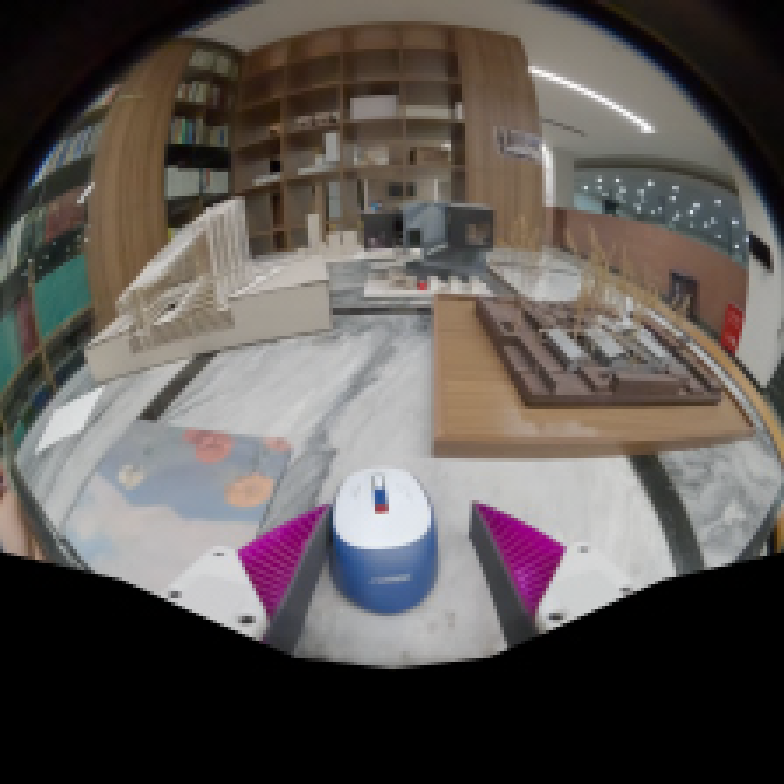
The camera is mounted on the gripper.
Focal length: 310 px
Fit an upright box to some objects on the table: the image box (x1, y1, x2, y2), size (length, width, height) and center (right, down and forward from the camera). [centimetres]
blue and white computer mouse: [329, 469, 438, 612]; [7.3, 5.6, 6.2]; [-0.3, 9.0, 15.9] cm

